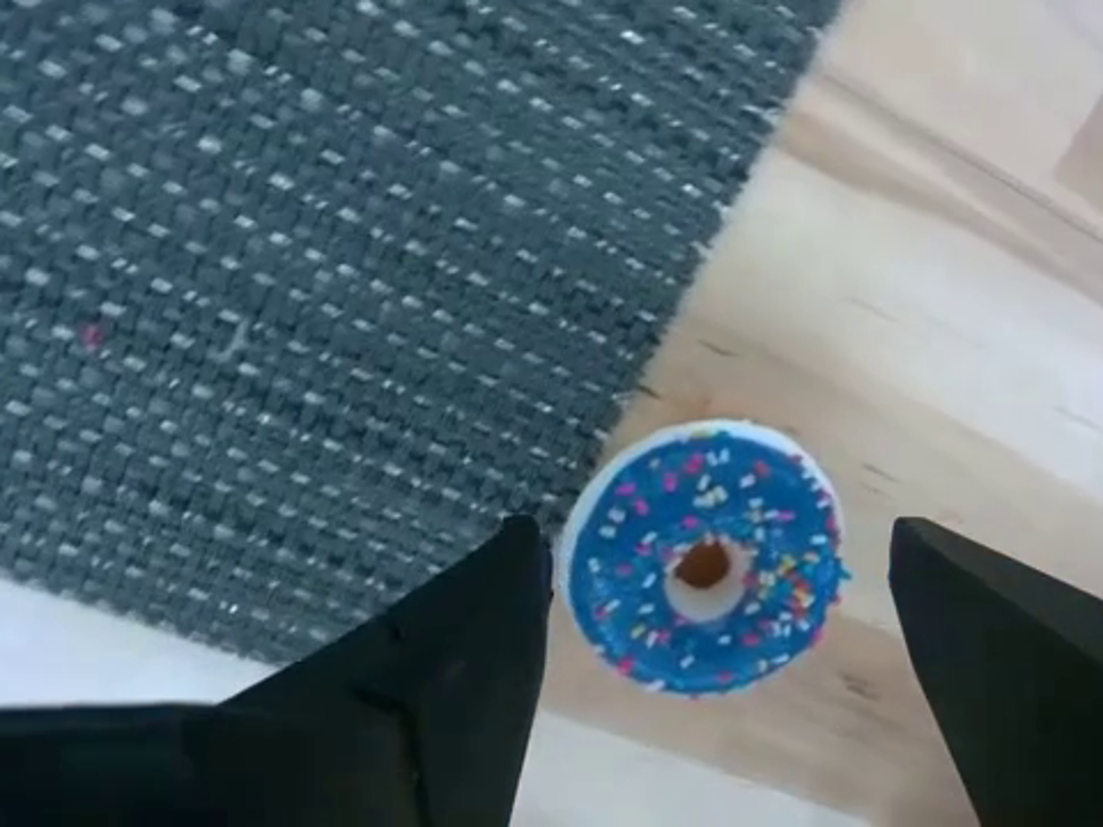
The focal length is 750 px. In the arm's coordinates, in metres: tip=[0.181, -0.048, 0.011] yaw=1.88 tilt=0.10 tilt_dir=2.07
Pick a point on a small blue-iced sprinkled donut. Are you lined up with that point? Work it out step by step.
Small blue-iced sprinkled donut: at (699, 543)
Spot straight below the gripper: (717, 514)
Offset right in the picture: about -0.001 m
Offset up in the picture: about -0.007 m
Picture right, in the arm's axes = (cos(yaw), sin(yaw)) = (cos(1.88), sin(1.88)) = (-0.304, 0.953)
Picture up, in the arm's axes = (-sin(yaw), cos(yaw)) = (-0.953, -0.304)
Move = offset right * picture right + offset up * picture up = -0.001 * (-0.304, 0.953) + (-0.007) * (-0.953, -0.304) = (0.007, 0.001) m
Goal = tip + move = (0.181, -0.048) + (0.007, 0.001) = (0.188, -0.047) m
Length of the move = sqrt(0.007^2 + 0.001^2) = 0.007 m
Lined up (within 0.02 m)? 0.007 < 0.02, so yes
